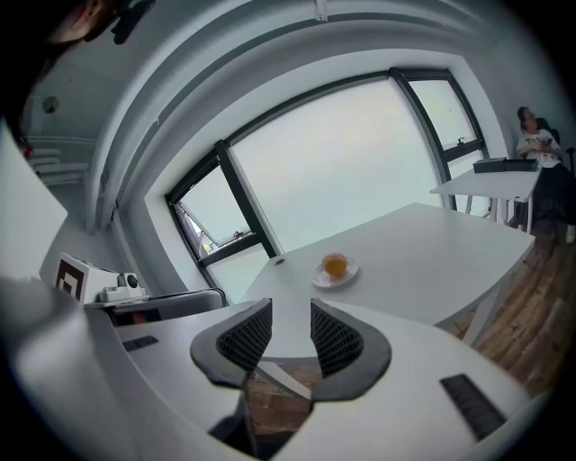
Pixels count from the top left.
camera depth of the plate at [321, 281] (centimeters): 38.4
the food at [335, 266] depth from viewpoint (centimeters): 35.2
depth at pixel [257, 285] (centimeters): 54.6
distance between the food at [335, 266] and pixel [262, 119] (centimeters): 113.9
